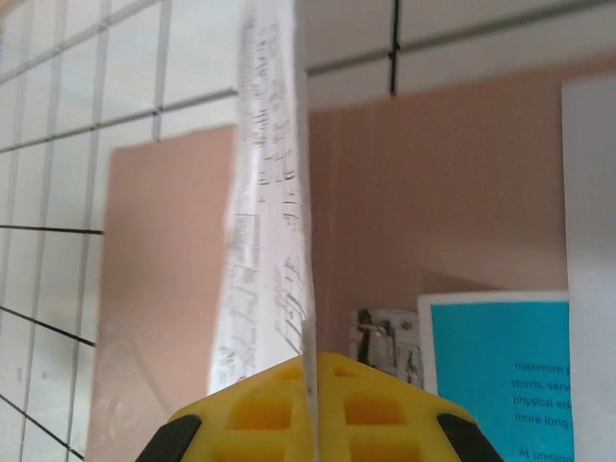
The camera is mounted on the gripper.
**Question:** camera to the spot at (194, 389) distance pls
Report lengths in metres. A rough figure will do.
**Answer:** 0.25 m.

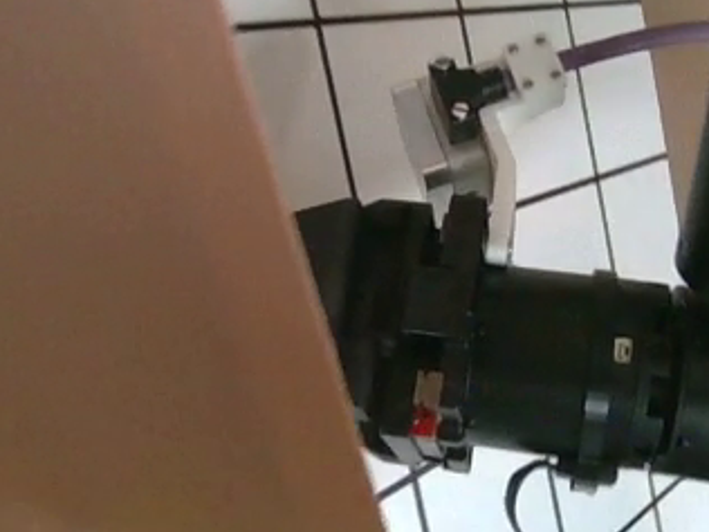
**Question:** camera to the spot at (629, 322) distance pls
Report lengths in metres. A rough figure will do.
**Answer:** 0.25 m.

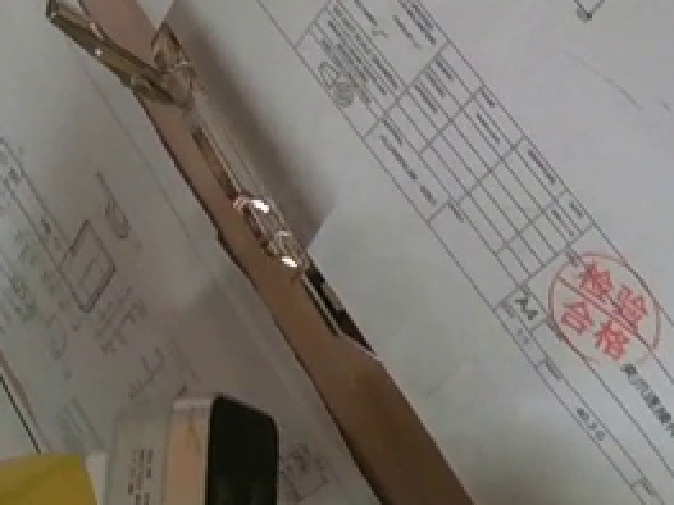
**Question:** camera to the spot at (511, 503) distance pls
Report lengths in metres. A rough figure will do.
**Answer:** 0.25 m.

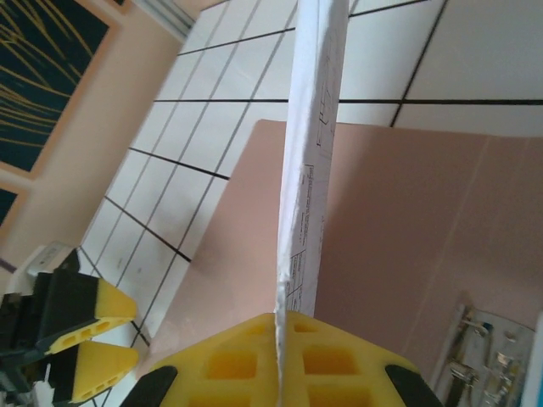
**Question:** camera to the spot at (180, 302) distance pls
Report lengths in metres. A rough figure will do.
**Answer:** 0.35 m.

